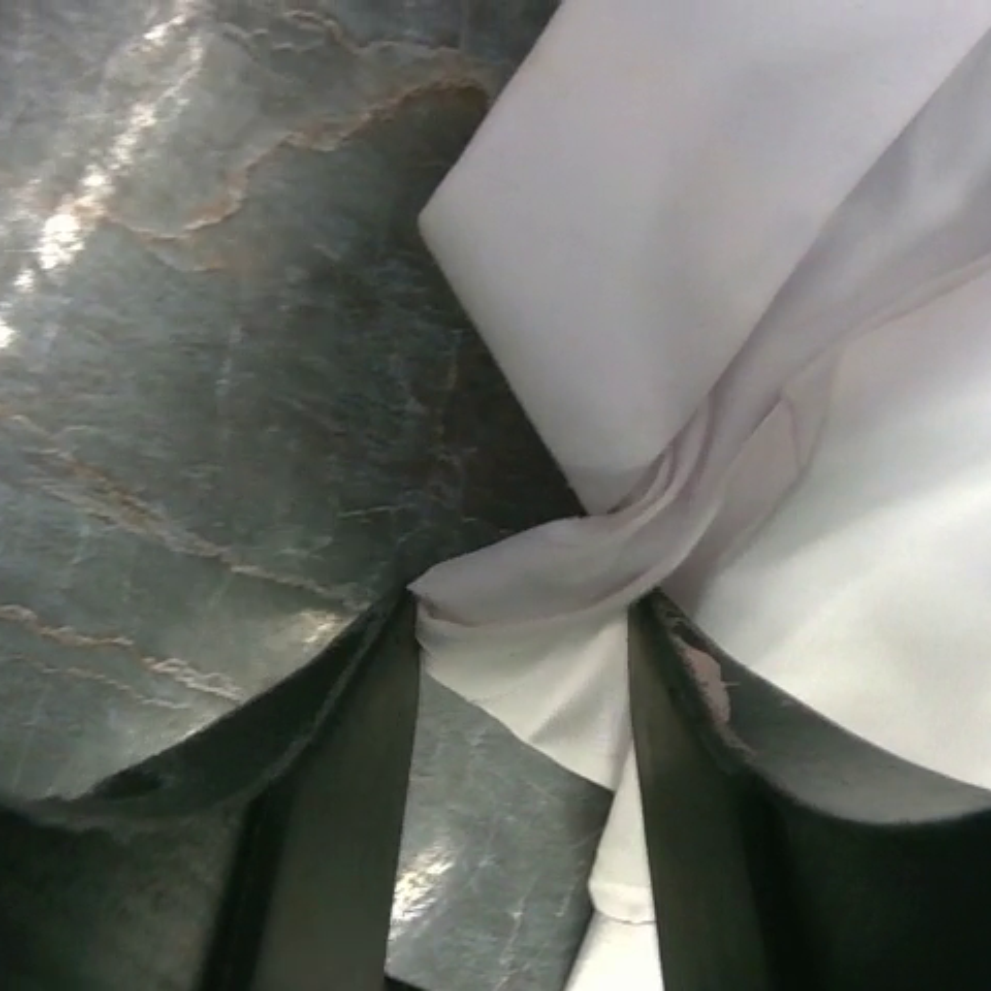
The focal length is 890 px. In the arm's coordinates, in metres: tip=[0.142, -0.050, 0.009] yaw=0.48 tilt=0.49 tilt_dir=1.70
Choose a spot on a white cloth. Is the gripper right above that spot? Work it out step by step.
White cloth: pixel (932, 252)
Spot straight below the gripper: (518, 609)
Gap right in the picture ≈ 0.064 m
Gap up in the picture ≈ 0.057 m
Picture right, in the arm's axes = (cos(yaw), sin(yaw)) = (cos(0.48), sin(0.48)) = (0.887, 0.462)
Picture up, in the arm's axes = (-sin(yaw), cos(yaw)) = (-0.462, 0.887)
Move = gap right · picture right + gap up · picture up = 0.064 · (0.887, 0.462) + 0.057 · (-0.462, 0.887) = (0.030, 0.080) m
New position = tip + move = (0.142, -0.050) + (0.030, 0.080) = (0.172, 0.030) m
Length of the move = √(0.030² + 0.080²) = 0.085 m
Lined up (within 0.02 m)? 0.085 ≥ 0.02, so no
